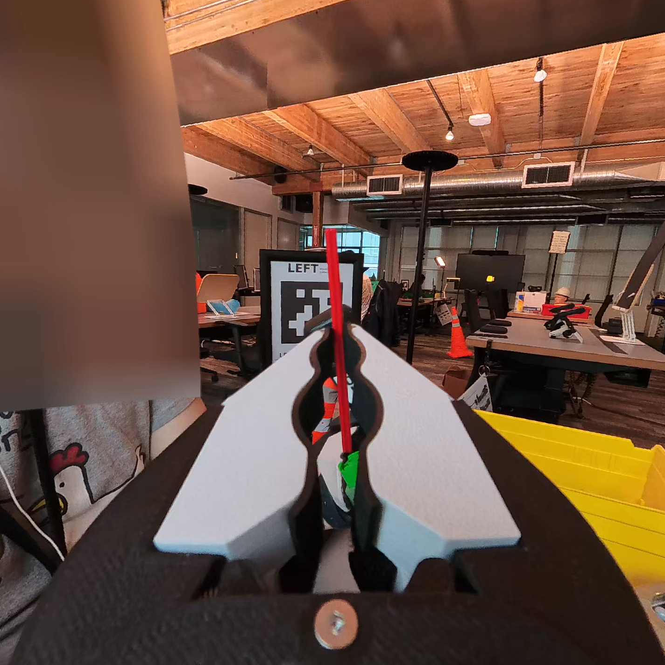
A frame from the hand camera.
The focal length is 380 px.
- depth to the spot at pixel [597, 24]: 257.4 cm.
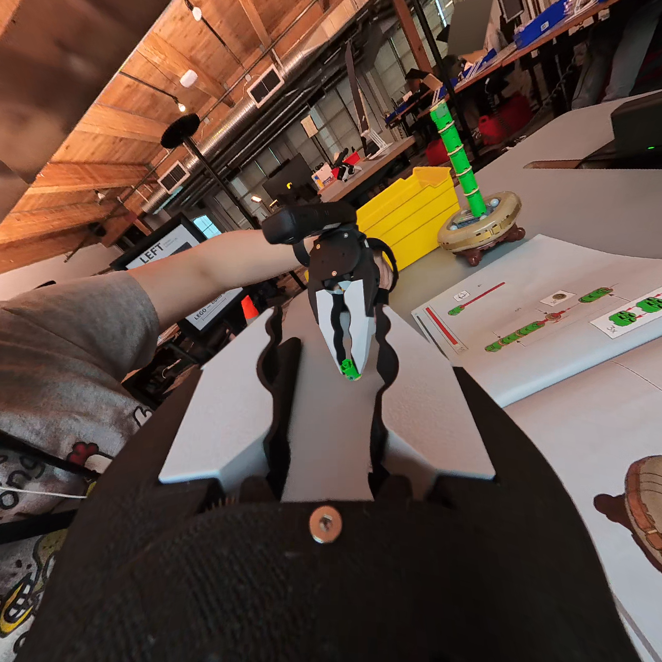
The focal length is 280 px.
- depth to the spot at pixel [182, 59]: 407.6 cm.
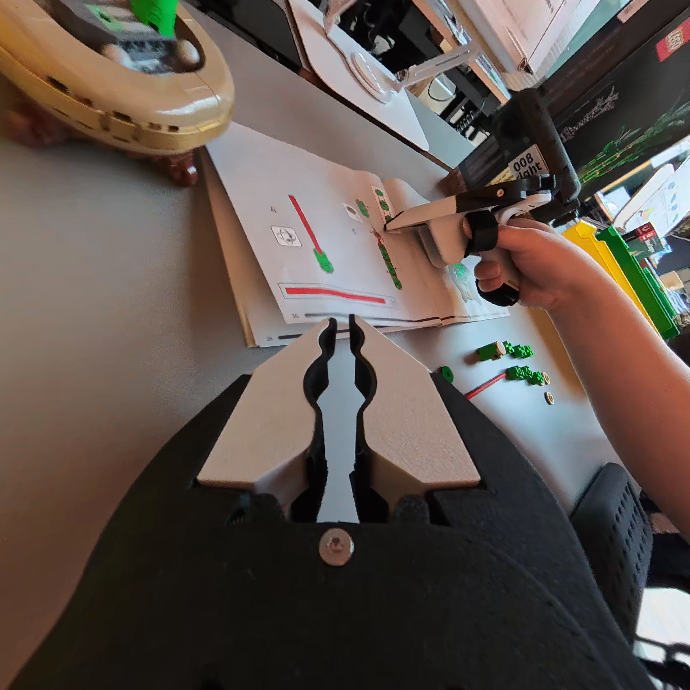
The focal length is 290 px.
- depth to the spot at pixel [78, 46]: 10.3 cm.
